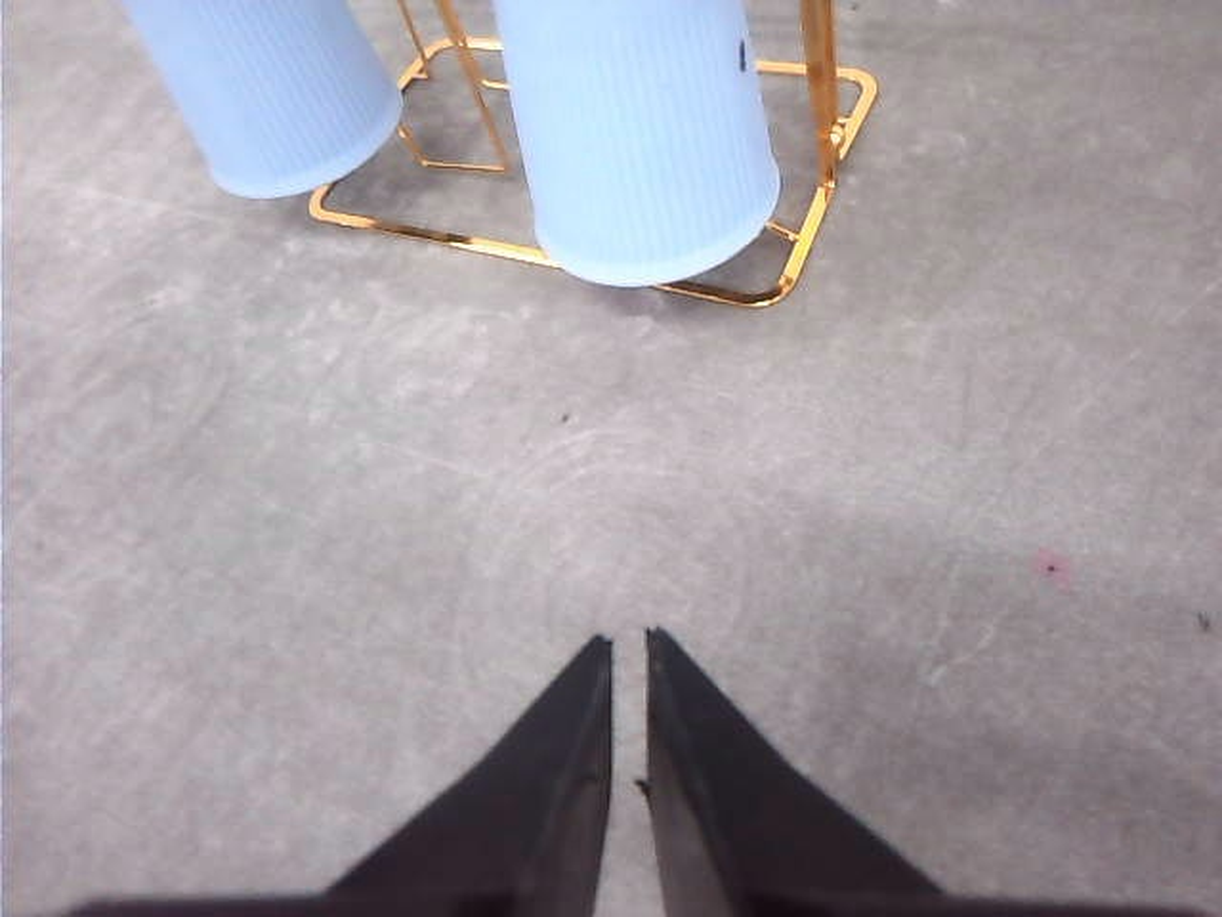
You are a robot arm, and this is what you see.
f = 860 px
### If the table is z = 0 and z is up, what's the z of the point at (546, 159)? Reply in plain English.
Its height is 3.1 in.

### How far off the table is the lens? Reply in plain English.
The camera is at 9.4 in.

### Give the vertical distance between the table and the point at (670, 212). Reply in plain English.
Its height is 2.5 in.

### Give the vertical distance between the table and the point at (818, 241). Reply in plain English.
It's 0.0 in up.

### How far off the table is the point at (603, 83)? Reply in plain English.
Its height is 4.0 in.

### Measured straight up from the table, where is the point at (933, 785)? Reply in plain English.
Its height is 0.0 in.

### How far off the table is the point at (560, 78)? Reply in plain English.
It's 4.1 in up.

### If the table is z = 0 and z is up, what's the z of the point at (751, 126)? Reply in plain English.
It's 2.8 in up.

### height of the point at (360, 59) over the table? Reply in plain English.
It's 2.7 in up.

